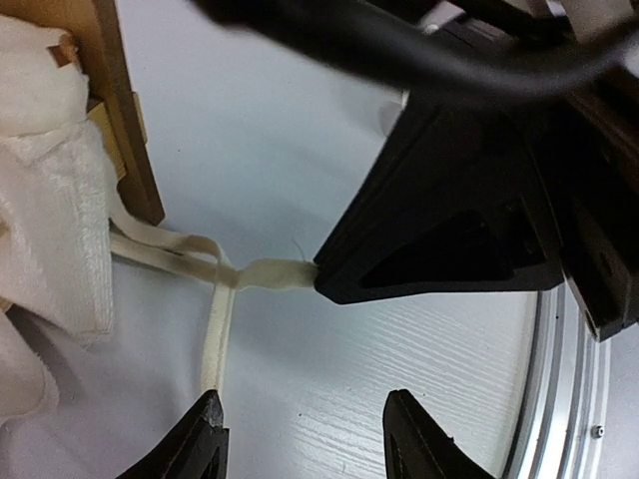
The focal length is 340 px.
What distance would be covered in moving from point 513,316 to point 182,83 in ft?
1.162

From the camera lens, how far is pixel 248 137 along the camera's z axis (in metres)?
0.264

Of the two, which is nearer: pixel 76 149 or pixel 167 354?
pixel 76 149

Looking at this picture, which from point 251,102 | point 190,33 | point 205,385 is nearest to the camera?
point 205,385

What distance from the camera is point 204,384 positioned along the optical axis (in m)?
0.165

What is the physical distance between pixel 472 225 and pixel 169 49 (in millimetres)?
365

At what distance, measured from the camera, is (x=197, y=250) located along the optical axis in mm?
197

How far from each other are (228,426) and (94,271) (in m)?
0.105

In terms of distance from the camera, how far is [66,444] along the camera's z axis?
0.421 feet

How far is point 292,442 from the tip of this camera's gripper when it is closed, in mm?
88

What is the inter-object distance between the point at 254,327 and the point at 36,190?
0.136 m

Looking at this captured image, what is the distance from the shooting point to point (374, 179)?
96 millimetres

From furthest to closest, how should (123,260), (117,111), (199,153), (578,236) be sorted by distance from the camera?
(199,153), (123,260), (117,111), (578,236)

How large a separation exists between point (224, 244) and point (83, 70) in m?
0.133

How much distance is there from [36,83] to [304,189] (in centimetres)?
18.9

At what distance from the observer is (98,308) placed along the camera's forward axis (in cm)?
12.1

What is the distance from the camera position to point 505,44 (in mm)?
65

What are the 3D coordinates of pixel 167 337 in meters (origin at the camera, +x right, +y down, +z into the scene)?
(-0.081, 0.059, 0.175)

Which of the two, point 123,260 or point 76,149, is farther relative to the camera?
point 123,260

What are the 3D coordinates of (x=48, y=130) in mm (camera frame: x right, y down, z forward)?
(-89, -35, 88)

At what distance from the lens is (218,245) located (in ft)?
0.671

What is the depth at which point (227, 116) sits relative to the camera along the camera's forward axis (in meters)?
0.274

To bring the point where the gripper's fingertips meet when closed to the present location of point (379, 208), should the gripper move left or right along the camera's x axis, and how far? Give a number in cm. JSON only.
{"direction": "right", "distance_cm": 1.9}

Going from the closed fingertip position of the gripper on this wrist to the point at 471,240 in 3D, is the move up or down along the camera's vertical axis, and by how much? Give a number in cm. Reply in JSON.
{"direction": "up", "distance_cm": 5.1}

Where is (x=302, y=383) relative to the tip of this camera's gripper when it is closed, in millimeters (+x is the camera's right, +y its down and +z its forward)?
(-4, 30, 83)

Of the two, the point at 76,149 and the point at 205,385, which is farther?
the point at 205,385

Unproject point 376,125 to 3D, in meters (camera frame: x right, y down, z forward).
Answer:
(0.063, -0.102, 0.303)
